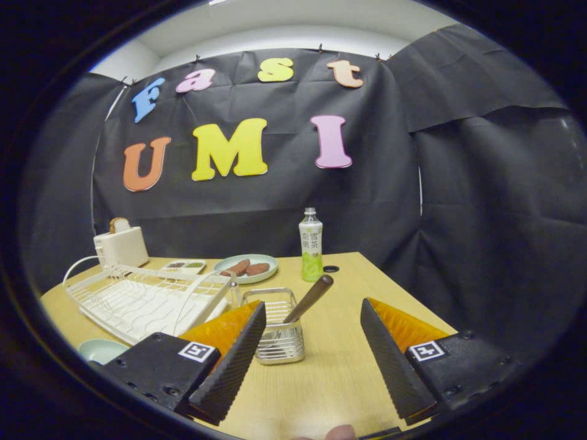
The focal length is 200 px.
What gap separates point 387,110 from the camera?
792 mm

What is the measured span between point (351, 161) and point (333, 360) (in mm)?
847

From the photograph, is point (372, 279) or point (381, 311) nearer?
point (381, 311)

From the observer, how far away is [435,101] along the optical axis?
542 mm

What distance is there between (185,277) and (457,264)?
3.054 feet

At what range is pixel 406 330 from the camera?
8.1 centimetres

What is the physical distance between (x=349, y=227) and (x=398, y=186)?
1.072ft

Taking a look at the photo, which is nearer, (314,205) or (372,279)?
(372,279)

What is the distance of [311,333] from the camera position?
0.892ft

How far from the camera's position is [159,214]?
0.795 metres

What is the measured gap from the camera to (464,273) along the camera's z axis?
0.529 meters

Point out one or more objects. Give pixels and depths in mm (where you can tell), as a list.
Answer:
- green-labelled bottle [310,245]: 486 mm
- white wire dish rack [144,299]
- wooden table [340,373]
- spoon [309,298]: 175 mm
- small wire basket [280,330]
- pale green plate [101,351]

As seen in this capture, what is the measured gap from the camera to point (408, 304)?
29.4 cm

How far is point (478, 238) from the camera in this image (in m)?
0.474

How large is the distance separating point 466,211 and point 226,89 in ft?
4.249

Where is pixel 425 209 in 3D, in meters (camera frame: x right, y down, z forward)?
(0.612, -0.062, 0.773)

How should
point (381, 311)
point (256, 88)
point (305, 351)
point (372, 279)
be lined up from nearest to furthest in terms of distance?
1. point (381, 311)
2. point (305, 351)
3. point (372, 279)
4. point (256, 88)

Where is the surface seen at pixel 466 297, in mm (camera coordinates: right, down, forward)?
(683, 359, 493)
